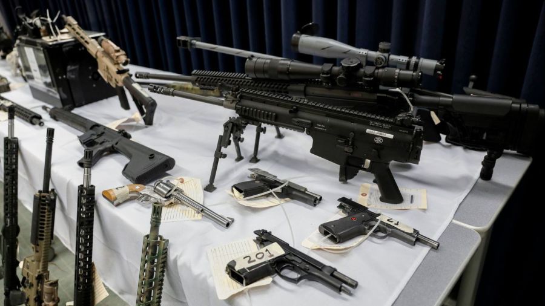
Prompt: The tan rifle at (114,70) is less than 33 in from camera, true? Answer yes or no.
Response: No.

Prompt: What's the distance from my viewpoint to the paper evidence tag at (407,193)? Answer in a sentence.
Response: The z-distance from the camera to the paper evidence tag at (407,193) is 40.9 in.

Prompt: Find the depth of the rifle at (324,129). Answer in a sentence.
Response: The camera is separated from the rifle at (324,129) by 40.8 in.

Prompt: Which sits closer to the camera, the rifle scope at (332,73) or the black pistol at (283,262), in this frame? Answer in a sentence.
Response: Of the black pistol at (283,262) and the rifle scope at (332,73), the one nearer the lens is the black pistol.

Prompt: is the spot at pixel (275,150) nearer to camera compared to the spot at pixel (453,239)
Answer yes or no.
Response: No.

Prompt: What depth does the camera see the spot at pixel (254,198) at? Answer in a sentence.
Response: Measured from the camera, the spot at pixel (254,198) is 40.8 in away.

